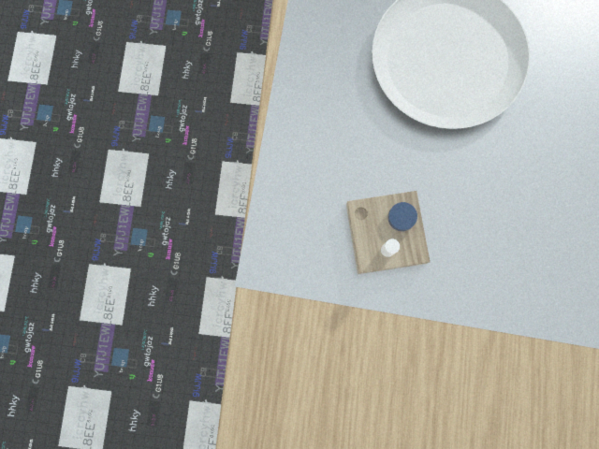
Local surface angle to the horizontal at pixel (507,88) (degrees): 30
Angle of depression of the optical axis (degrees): 81
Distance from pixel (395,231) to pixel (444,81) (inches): 7
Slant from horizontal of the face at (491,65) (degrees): 0
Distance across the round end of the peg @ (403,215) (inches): 1
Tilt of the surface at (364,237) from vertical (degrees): 90
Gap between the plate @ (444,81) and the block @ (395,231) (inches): 3
